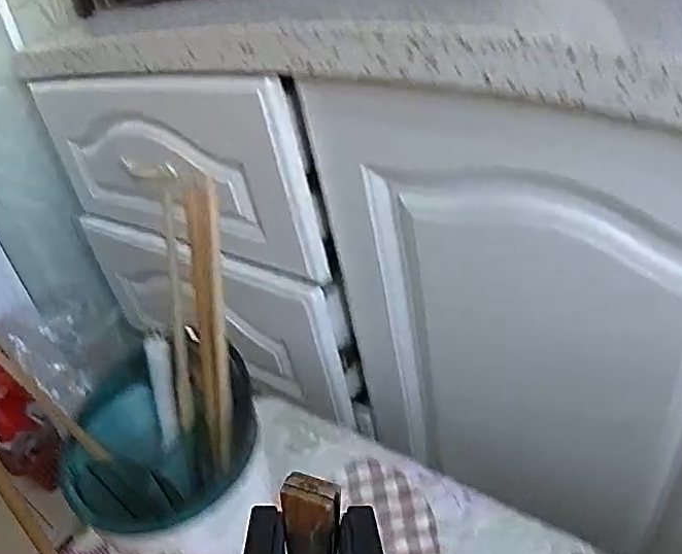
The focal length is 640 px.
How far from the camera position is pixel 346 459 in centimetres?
44.4

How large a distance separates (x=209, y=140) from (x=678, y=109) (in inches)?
16.79

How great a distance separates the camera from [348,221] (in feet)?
1.932

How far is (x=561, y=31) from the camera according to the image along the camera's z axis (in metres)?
0.353

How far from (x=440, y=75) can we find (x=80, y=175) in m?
0.593

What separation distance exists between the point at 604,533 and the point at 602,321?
0.290 m

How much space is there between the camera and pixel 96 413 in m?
0.362

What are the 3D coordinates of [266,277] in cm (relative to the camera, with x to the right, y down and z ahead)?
(-7.9, 0.0, 67.3)

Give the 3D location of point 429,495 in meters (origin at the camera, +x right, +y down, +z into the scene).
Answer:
(0.061, 0.146, 0.408)

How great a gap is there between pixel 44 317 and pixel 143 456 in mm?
490

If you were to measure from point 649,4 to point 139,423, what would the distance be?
46.2 cm

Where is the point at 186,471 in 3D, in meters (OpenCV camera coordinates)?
(-0.095, 0.119, 0.370)

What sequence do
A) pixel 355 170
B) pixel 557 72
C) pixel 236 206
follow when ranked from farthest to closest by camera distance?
1. pixel 236 206
2. pixel 355 170
3. pixel 557 72

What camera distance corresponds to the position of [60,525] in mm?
1039

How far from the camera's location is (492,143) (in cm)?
43.5

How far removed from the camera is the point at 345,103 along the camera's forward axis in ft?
1.636

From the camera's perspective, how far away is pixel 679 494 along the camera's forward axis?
503mm

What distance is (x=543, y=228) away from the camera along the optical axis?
451mm

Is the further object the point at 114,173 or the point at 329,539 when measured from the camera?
the point at 114,173

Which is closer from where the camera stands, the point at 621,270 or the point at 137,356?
the point at 137,356

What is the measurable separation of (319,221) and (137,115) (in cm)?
24.0

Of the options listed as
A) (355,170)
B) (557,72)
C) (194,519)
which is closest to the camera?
(194,519)

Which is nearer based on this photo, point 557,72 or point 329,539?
point 329,539
